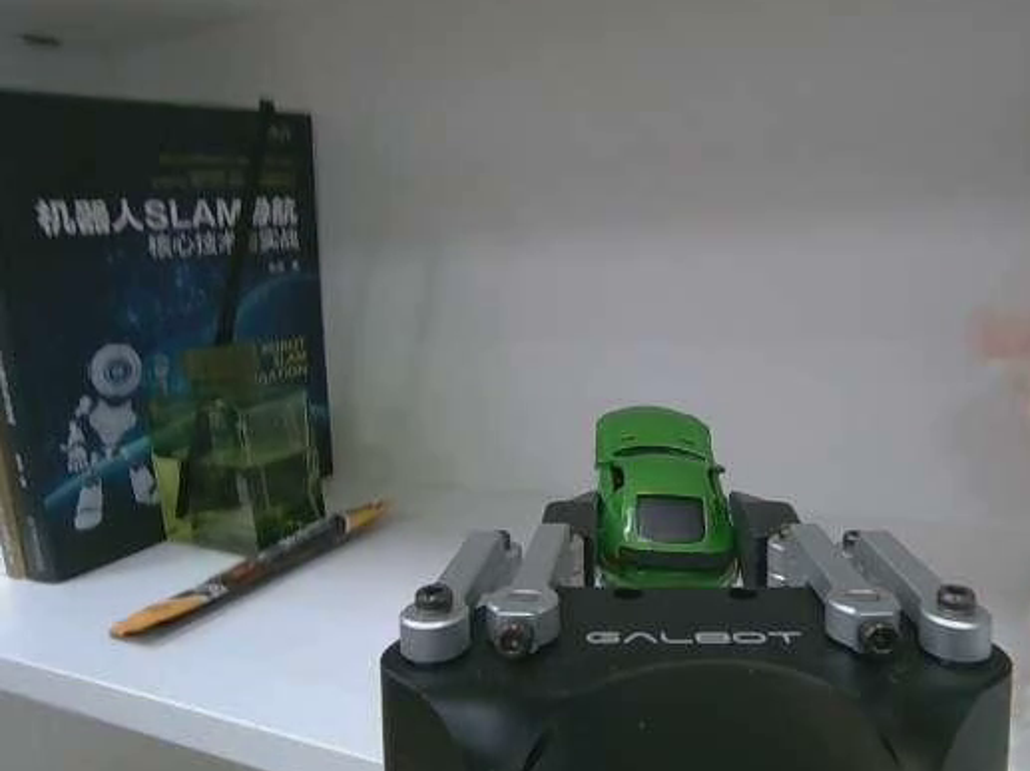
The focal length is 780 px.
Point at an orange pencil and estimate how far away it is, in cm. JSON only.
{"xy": [250, 564], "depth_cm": 39.3}
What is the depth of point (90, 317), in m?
0.421
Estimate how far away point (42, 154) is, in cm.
39.8
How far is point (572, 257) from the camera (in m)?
0.459
